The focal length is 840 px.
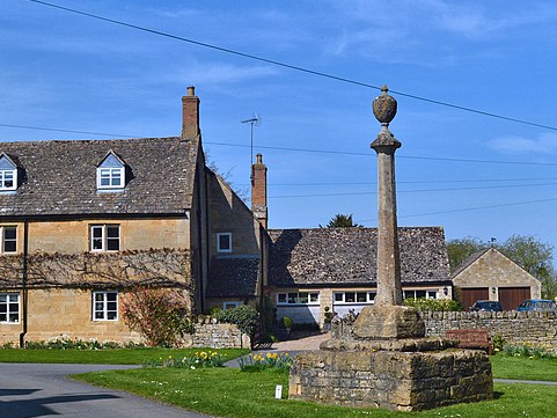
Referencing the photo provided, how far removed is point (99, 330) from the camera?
37916 mm

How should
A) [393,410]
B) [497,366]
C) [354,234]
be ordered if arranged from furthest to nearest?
1. [354,234]
2. [497,366]
3. [393,410]

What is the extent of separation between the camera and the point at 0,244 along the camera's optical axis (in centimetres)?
3886

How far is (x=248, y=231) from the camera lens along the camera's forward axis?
148 ft

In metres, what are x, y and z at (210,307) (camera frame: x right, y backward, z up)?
(-3.39, -41.68, -4.88)

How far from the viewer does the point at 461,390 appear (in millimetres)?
16225

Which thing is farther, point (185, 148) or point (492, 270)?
point (492, 270)

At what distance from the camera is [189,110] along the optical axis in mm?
41728

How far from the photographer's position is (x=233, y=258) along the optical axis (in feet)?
146

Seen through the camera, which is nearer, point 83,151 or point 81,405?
point 81,405

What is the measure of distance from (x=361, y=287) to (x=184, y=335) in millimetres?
13119

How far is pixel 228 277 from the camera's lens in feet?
140

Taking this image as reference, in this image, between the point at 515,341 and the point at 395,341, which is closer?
the point at 395,341

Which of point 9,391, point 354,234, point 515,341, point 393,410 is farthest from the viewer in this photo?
point 354,234

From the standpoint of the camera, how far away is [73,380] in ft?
70.8

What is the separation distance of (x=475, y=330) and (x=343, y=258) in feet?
60.8

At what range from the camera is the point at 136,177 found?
1577 inches

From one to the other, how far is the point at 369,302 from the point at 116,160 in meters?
16.1

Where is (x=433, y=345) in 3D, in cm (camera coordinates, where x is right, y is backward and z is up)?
(299, -1627, -263)

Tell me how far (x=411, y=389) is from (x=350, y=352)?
149cm

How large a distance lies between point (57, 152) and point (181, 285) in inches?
396

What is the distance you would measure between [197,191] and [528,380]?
21.8 m

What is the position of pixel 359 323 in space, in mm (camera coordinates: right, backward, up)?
(1573, -16389, -2227)
